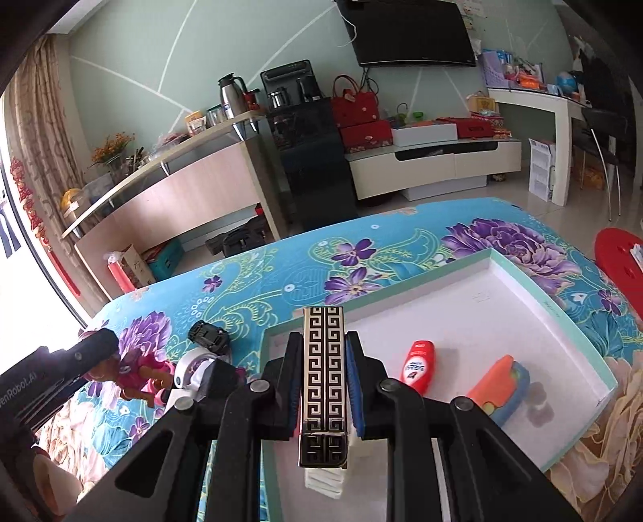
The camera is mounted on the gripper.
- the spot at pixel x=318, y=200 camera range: 126 centimetres
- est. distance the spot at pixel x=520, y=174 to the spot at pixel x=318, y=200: 172 centimetres
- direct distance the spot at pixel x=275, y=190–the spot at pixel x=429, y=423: 136 centimetres
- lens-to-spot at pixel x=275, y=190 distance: 128 centimetres
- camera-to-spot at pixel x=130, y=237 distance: 139 centimetres
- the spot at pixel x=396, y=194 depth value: 151 centimetres
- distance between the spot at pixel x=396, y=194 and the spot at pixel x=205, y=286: 143 centimetres
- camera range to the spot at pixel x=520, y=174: 140 centimetres
